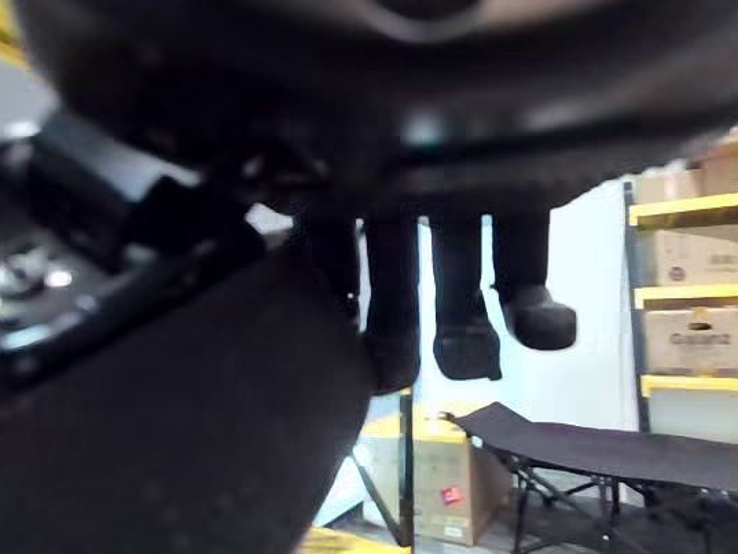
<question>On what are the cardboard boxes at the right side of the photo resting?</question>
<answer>On shelves with yellow edges</answer>
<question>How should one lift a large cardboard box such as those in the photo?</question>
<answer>With both hands, supporting the bottom</answer>
<question>Distance of pixel <190, 180> from the lens? Answer in a sentence.</question>
<answer>Its depth is about 2.5 inches.</answer>
<question>i need the depth for the point at <22, 263>
Tell me briefly.</question>
<answer>2.1 inches, roughly.</answer>
<question>Camera-to-pixel <540, 551> range? Answer in a sentence.</question>
<answer>That's 56.0 inches.</answer>
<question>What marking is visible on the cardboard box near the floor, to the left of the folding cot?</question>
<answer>The box bears a small red label on its side.</answer>
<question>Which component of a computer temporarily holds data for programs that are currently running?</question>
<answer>Random-access memory (RAM)</answer>
